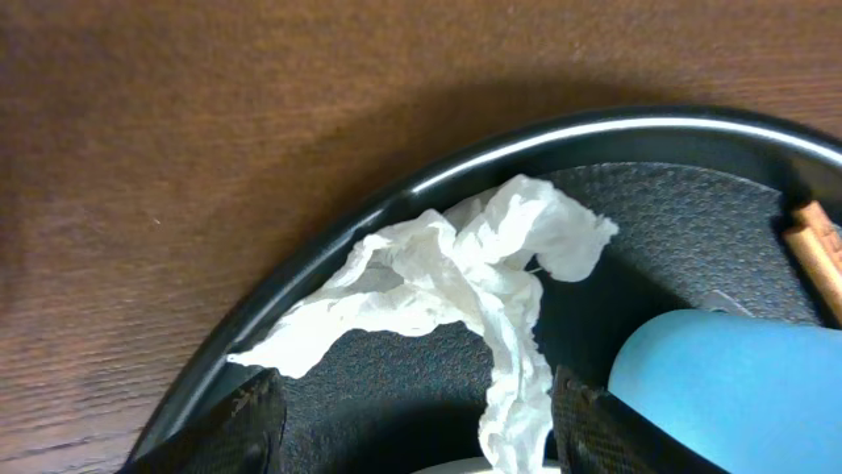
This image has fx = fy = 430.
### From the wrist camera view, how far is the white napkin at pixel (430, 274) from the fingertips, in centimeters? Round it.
3

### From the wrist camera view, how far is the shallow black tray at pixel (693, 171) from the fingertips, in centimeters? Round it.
13

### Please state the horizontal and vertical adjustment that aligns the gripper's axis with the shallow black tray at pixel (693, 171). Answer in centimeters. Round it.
right 10, up 3

